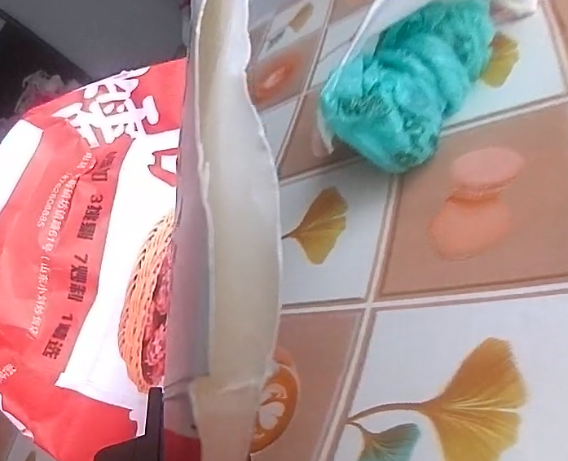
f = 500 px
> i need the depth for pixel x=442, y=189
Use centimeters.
22.7
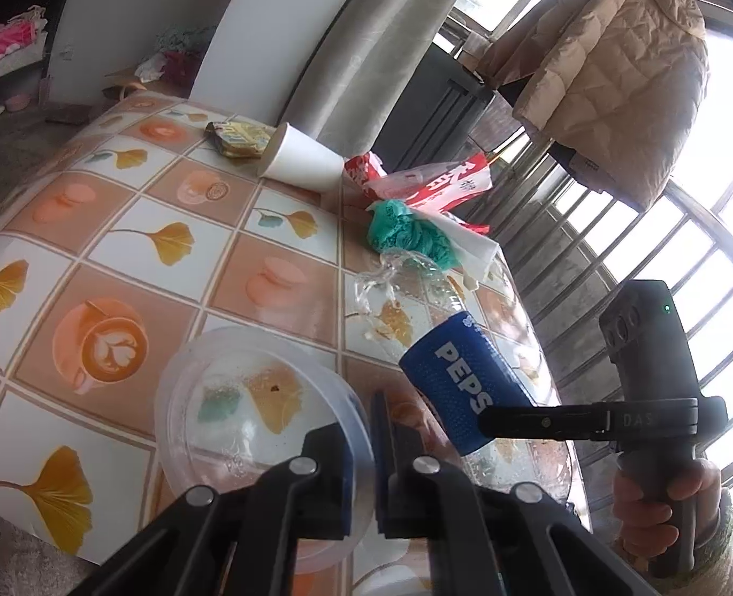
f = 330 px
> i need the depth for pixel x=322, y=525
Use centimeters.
6.1
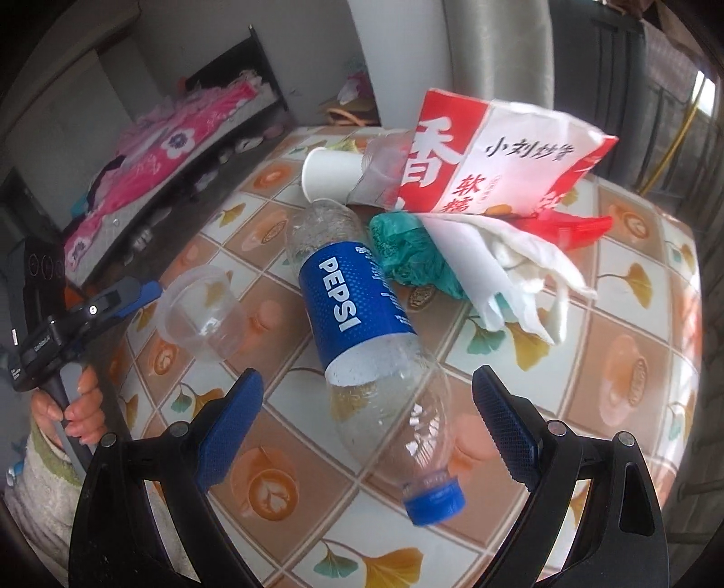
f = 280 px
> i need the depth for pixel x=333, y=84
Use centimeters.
139.3
